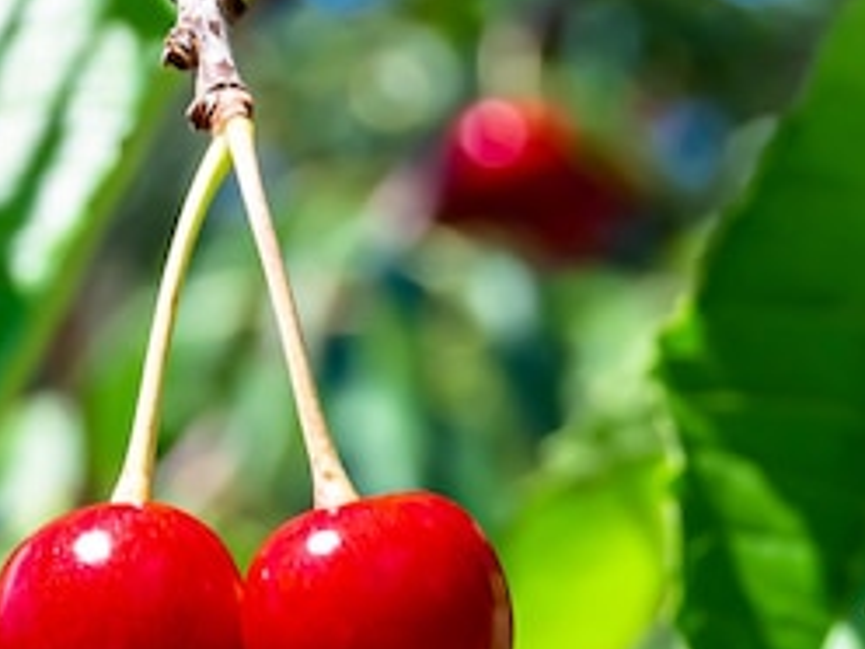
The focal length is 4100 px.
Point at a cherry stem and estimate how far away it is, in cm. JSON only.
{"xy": [287, 322], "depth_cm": 29.4}
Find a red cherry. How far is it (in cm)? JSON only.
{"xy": [116, 643], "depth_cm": 30.6}
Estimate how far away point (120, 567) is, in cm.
30.8
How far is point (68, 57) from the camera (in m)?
0.423
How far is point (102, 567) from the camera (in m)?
0.309
